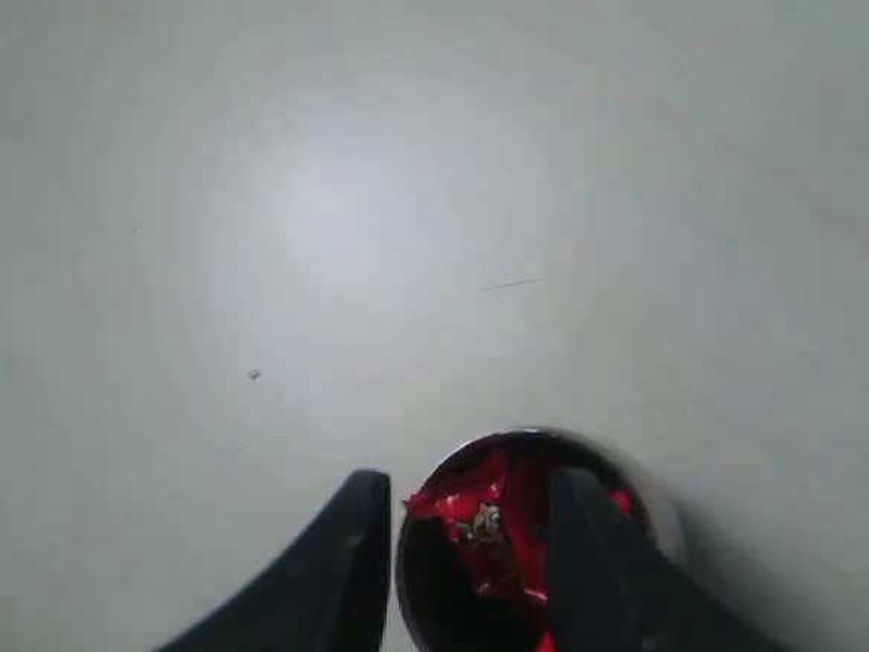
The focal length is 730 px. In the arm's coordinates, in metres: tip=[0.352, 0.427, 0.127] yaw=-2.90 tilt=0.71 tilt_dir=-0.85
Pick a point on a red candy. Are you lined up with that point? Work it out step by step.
Red candy: pixel (485, 524)
Where the gripper would land if it went straight down: (615, 523)
Gap right in the image ~ -0.020 m
Gap up in the image ~ 0.000 m
Image right, in the arm's axes = (cos(yaw), sin(yaw)) = (cos(-2.90), sin(-2.90)) = (-0.971, -0.239)
Image up, in the arm's axes = (-sin(yaw), cos(yaw)) = (0.239, -0.971)
Move = gap right * image right + gap up * image up = -0.020 * (-0.971, -0.239) + 0.000 * (0.239, -0.971) = (0.019, 0.005) m
Target = tip + move = (0.352, 0.427) + (0.019, 0.005) = (0.371, 0.432) m
Distance to move = sqrt(0.019**2 + 0.005**2) = 0.01965 m
Lined up (within 0.02 m)? 0.01965 < 0.02, so yes
